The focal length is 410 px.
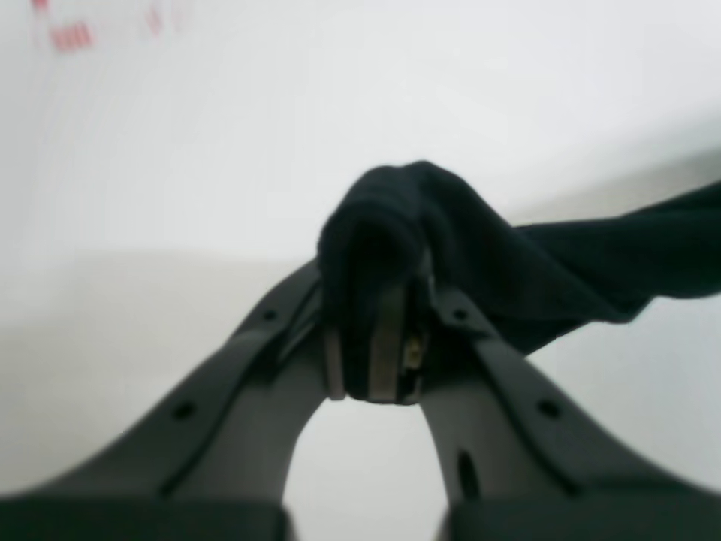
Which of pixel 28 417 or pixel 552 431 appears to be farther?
pixel 28 417

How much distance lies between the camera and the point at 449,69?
0.174 meters

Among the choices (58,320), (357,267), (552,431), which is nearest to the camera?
(552,431)

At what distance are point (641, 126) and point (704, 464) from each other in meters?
0.133

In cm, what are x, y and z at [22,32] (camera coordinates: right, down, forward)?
(-17.5, -12.3, 21.4)

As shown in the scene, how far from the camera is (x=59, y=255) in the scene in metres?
0.211

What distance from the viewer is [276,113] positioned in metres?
0.189

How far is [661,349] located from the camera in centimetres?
15.4

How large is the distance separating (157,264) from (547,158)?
18.3cm

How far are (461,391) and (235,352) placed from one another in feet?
0.147

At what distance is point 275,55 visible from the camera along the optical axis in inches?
7.43

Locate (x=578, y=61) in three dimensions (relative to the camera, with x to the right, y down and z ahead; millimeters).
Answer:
(89, -85, 164)

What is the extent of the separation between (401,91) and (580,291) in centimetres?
11.1

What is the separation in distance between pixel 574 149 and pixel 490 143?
3.3cm

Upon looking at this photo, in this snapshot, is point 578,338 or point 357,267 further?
point 578,338

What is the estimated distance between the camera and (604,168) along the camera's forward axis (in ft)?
0.527

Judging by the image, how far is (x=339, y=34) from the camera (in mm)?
183

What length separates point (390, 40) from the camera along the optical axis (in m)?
0.179

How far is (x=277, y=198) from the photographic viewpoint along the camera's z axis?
0.189 metres

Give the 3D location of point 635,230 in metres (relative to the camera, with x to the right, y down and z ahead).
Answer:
(0.103, -0.015, 0.150)

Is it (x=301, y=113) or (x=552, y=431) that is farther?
(x=301, y=113)

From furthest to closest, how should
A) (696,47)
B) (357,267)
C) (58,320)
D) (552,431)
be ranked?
(58,320), (696,47), (357,267), (552,431)

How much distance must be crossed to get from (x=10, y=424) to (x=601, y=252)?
0.299m
